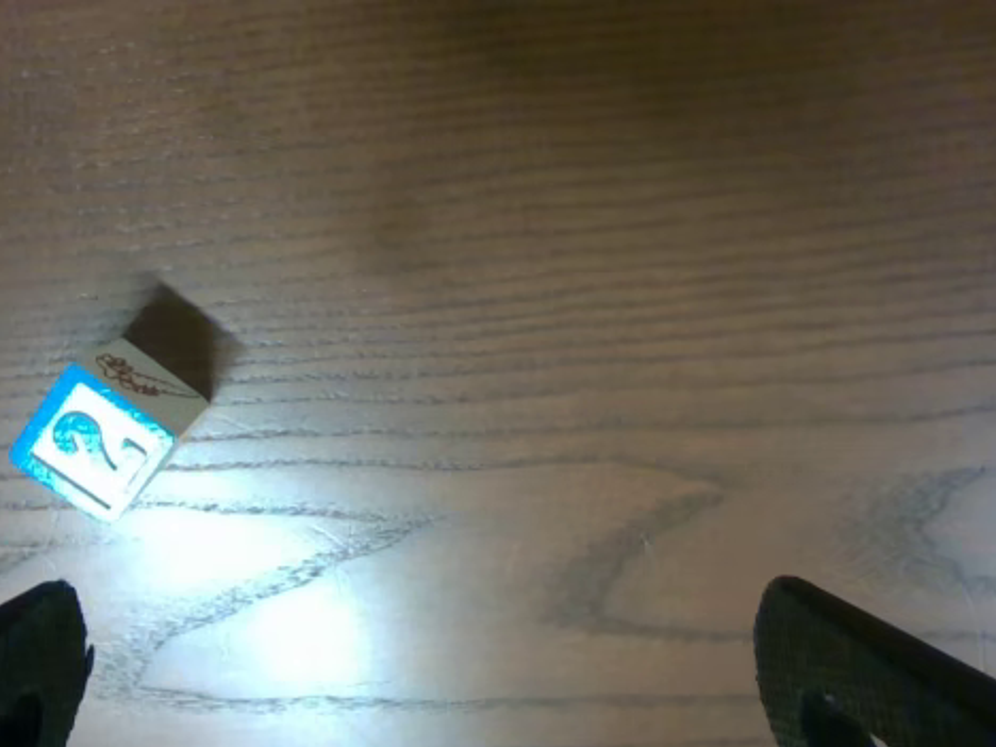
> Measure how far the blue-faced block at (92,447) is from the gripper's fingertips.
97 mm.
